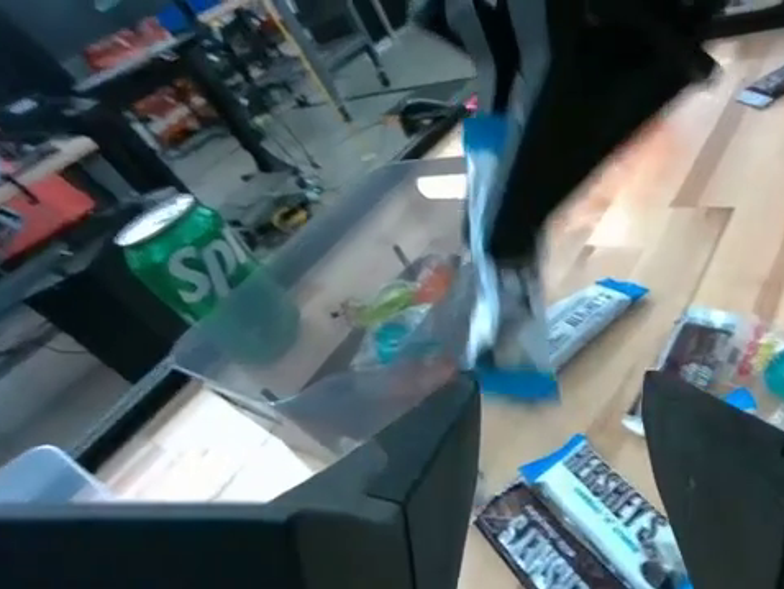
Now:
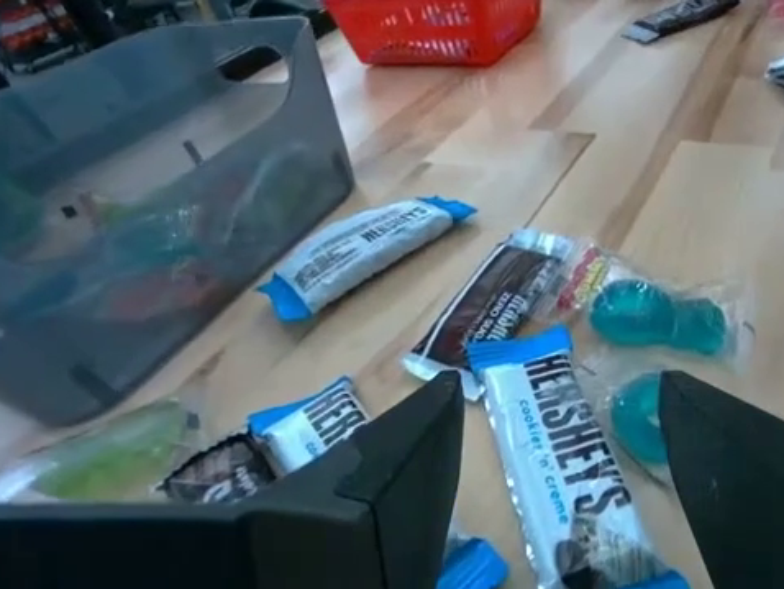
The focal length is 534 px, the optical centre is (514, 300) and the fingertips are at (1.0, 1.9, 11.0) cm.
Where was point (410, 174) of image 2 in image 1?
[579, 258]
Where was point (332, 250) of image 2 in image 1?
[546, 335]
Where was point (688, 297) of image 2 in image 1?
out of view
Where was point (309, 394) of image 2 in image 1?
[555, 449]
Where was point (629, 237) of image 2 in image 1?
[781, 306]
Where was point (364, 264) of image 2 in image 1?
[574, 345]
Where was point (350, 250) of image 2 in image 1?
[560, 334]
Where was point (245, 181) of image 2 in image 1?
[451, 278]
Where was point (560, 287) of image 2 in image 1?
[737, 358]
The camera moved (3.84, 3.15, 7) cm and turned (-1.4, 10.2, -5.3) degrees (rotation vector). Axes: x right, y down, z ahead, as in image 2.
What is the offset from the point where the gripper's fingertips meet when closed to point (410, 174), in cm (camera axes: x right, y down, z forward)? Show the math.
Same point in image 1: (579, 258)
Lens distortion: small
With the camera's turn undone = (579, 258) rotated by (1.4, -10.2, 5.3) degrees = (488, 247)
Shift in x = 488 - 410 = 78 px
Pixels from centre = 488 - 514 = -26 px
Depth = (focal length × move right - pixels from centre × move ahead) / shift = (534 × 3.84 - (-26) × 7) / 78 = (2050.56 - (-182)) / 78 = 2232.56 / 78 = 28.6 cm
Right of the camera = (x - centre x) × depth / focal length = (410 - 514) × 28.6 / 534 = -5.6 cm
Down from the camera = (y - centre y) × depth / focal length = (174 - 300) × 28.6 / 534 = -6.7 cm
From the fingertips = (right, down, depth) - fingertips = (-5.6, -6.7, 28.6) - (1.0, 1.9, 11.0) = (-6.6, -8.6, 17.6) cm
If I closed now, would that point be between the fingertips? no
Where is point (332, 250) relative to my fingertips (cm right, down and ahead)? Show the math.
Same point in image 1: (546, 335)
Lens distortion: small
With the camera's turn undone = (546, 335) rotated by (1.4, -10.2, 5.3) degrees = (448, 320)
Shift in x = 448 - 332 = 116 px
Pixels from centre = 448 - 514 = -66 px
Depth = (focal length × move right - pixels from centre × move ahead) / shift = (534 × 3.84 - (-66) × 7) / 116 = (2050.56 - (-462)) / 116 = 2512.56 / 116 = 21.7 cm
Right of the camera = (x - centre x) × depth / focal length = (332 - 514) × 21.7 / 534 = -7.4 cm
Down from the camera = (y - centre y) × depth / focal length = (250 - 300) × 21.7 / 534 = -2.0 cm
From the fingertips = (right, down, depth) - fingertips = (-7.4, -2.0, 21.7) - (1.0, 1.9, 11.0) = (-8.4, -3.9, 10.7) cm
If I closed now, would that point be between the fingertips? no
